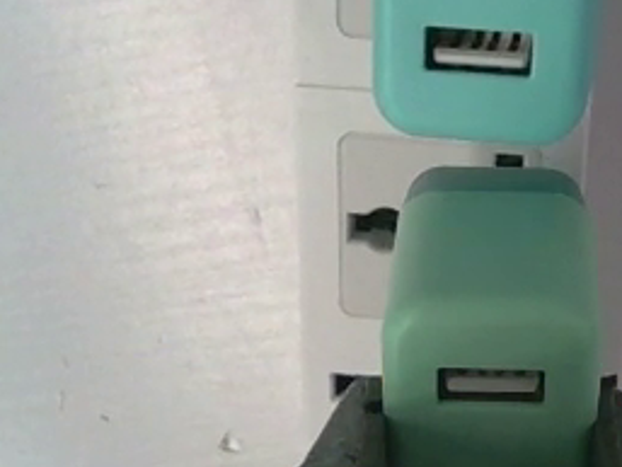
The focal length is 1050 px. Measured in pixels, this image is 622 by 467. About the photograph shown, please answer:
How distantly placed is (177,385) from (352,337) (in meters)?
0.046

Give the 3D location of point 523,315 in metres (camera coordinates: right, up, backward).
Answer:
(0.025, -0.009, -0.118)

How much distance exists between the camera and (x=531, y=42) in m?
0.130

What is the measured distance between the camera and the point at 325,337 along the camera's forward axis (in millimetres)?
217

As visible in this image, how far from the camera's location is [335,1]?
19.8cm

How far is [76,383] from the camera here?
244mm

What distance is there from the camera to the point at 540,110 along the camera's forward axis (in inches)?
5.15

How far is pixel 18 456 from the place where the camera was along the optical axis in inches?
10.03

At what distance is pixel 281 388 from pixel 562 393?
118 millimetres

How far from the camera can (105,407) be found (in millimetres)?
244

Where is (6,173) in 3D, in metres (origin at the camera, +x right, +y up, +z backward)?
(-0.060, 0.012, -0.228)

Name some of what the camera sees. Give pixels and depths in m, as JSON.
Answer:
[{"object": "dark green plug", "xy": [492, 359], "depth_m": 0.120}, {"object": "white power strip", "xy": [335, 189], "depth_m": 0.208}]

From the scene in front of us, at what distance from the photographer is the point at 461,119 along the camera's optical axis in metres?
0.133

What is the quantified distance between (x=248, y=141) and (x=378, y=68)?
82 mm

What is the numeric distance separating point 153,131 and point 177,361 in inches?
2.04

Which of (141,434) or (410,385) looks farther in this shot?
(141,434)
